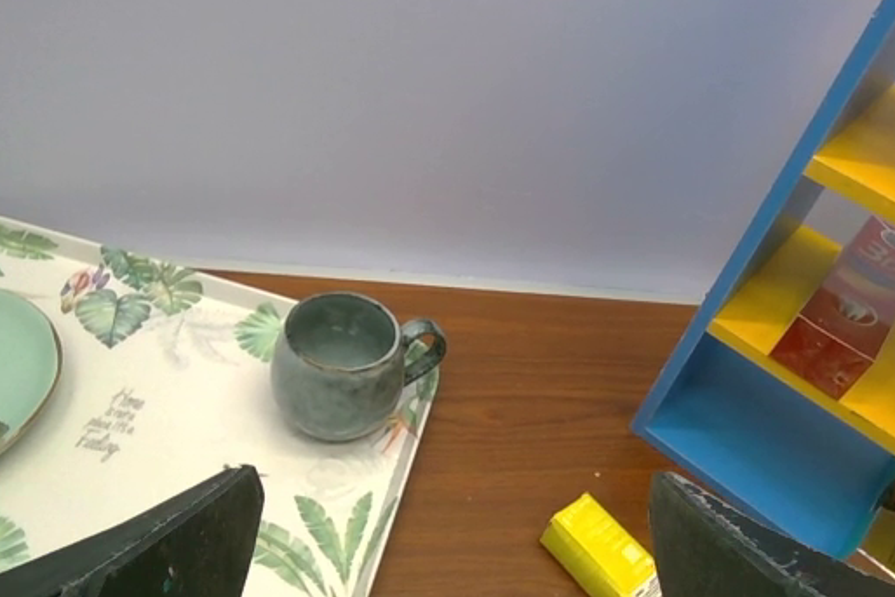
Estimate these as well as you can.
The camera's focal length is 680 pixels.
The yellow toothpaste at pixel column 589, row 543 is, relative to the gripper in this image, on the right.
To sit at the horizontal centre of the frame, the floral tray at pixel column 159, row 404 should move right.
Toward the floral tray at pixel column 159, row 404, the yellow toothpaste at pixel column 589, row 543 must move in the image in this vertical direction: up.
